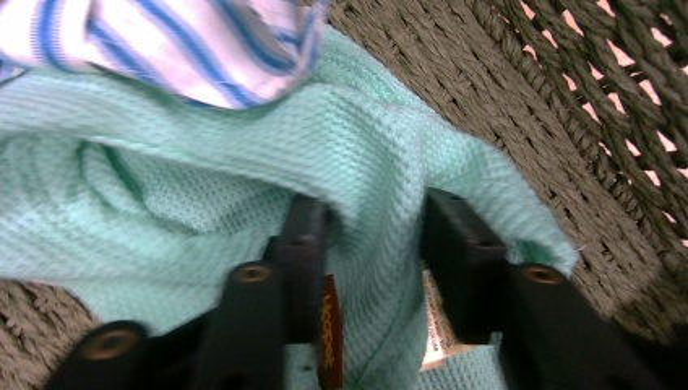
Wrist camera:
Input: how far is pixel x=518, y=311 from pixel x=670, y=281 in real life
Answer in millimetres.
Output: about 112 mm
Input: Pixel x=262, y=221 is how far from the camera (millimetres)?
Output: about 99 mm
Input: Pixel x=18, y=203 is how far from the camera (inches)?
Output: about 3.5 in
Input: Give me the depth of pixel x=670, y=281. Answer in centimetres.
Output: about 12.8 cm
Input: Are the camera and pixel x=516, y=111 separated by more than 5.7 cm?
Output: yep
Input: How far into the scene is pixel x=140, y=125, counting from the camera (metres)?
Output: about 0.088 m
